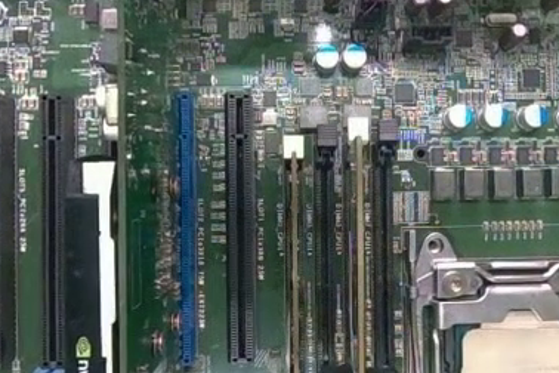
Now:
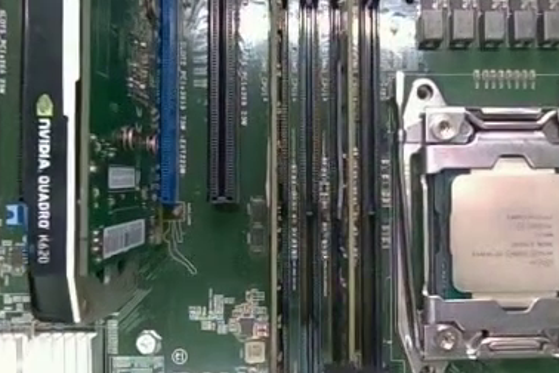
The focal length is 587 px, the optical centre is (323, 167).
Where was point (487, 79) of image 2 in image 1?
[496, 230]
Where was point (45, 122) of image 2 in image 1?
[83, 363]
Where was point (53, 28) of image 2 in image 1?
[90, 272]
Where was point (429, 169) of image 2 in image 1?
[441, 325]
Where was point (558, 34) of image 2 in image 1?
out of view
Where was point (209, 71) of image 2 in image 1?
[226, 230]
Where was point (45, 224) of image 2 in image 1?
out of view
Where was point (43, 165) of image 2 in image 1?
out of view
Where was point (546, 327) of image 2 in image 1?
out of view
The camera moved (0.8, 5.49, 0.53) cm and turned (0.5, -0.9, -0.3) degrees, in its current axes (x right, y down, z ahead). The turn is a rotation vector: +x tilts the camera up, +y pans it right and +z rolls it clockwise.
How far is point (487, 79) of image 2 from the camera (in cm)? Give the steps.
Match in image 1: (496, 230)
Lens distortion: small
With the camera's turn undone = (496, 230) rotated by (-0.5, 0.9, 0.3) degrees = (506, 236)
Parallax in y = 236 - 79 = 157 px
Pixels from centre = 236 - 167 = 69 px
Depth = (focal length * move down - pixels from centre * move ahead) / parallax = (587 * 5.49 - 69 * 0.53) / 157 = (3222.63 - 36.57) / 157 = 3186.06 / 157 = 20.3 cm
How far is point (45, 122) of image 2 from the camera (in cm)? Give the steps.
Match in image 1: (83, 363)
Lens distortion: small
With the camera's turn undone = (83, 363) rotated by (-0.5, 0.9, 0.3) degrees = (92, 366)
Parallax in y = 366 - 122 = 244 px
Pixels from centre = 366 - 167 = 199 px
Depth = (focal length * move down - pixels from centre * move ahead) / parallax = (587 * 5.49 - 199 * 0.53) / 244 = (3222.63 - 105.47) / 244 = 3117.16 / 244 = 12.8 cm
